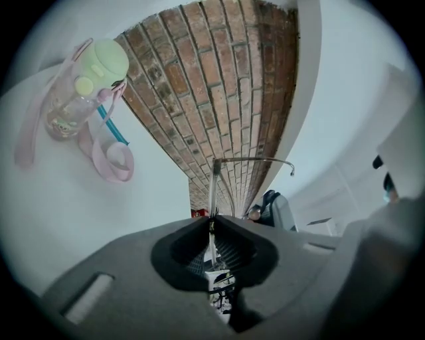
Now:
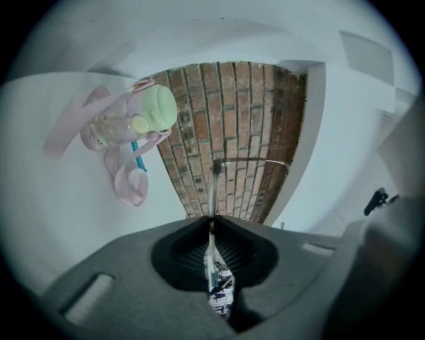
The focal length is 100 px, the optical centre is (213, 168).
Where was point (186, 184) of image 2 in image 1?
[179, 149]
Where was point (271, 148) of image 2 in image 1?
[266, 92]
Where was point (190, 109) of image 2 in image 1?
[160, 63]
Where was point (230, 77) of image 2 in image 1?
[199, 17]
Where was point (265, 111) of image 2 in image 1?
[251, 49]
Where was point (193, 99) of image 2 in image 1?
[160, 50]
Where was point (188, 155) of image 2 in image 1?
[171, 115]
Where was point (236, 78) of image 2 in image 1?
[207, 16]
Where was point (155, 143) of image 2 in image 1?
[114, 102]
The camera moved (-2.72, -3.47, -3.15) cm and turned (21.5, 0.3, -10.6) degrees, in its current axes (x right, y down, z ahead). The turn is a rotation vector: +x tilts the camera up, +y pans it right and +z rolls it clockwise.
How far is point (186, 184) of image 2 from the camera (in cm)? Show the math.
In image 1: (179, 149)
Lens distortion: small
Without the rotation = (179, 149) rotated by (-21.5, -0.3, 10.6) degrees = (179, 181)
Parallax in x = 179 - 186 = -7 px, too small to triangulate
Estimated depth ≈ 55.0 cm
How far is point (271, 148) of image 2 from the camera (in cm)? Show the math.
In image 1: (266, 92)
Lens distortion: too large to triangulate
Estimated depth ≈ 47.3 cm
